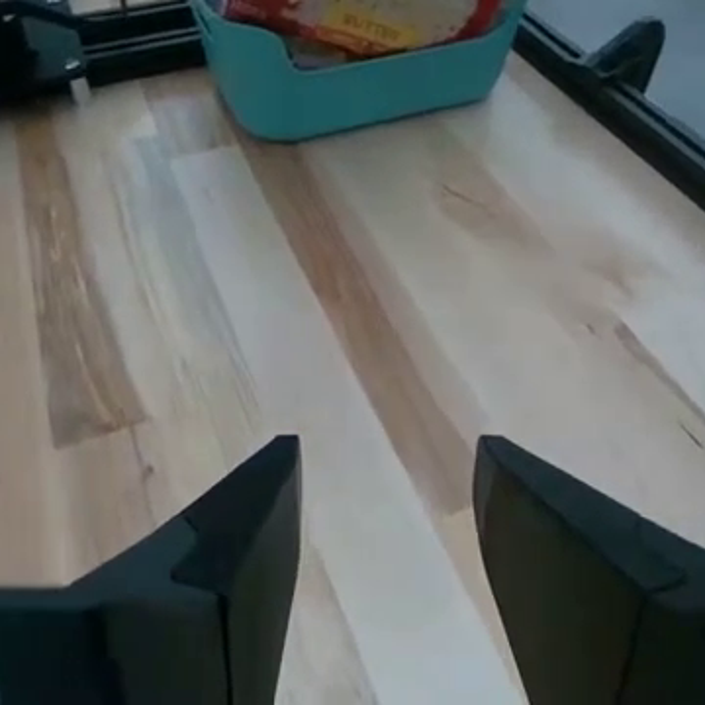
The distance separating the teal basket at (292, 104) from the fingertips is 30.8 centimeters.
